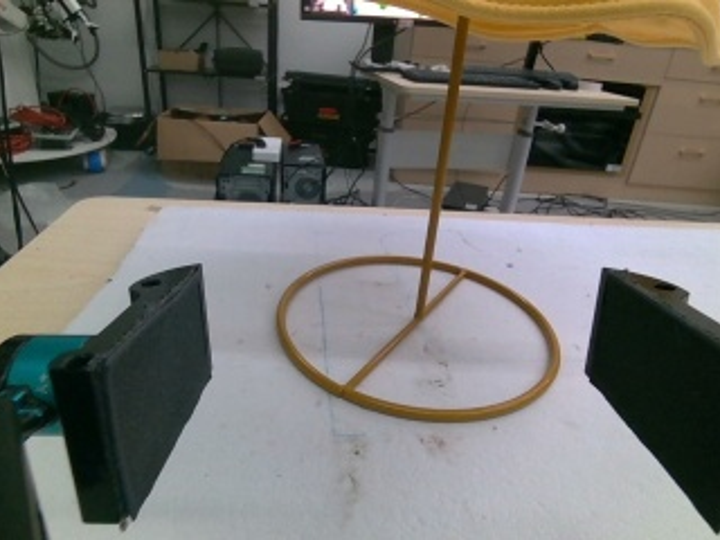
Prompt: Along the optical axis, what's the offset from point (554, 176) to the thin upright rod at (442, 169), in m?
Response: Around -2.50 m, I think.

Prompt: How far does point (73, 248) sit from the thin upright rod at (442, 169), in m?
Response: Around 0.30 m, point to point.

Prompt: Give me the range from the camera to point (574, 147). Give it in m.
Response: Roughly 2.71 m.

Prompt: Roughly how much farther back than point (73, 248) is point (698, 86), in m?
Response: Close to 2.14 m.

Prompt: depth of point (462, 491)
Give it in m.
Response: Somewhere near 0.19 m.

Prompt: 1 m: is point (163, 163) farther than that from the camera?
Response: Yes.

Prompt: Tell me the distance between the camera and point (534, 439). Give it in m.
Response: About 0.22 m.

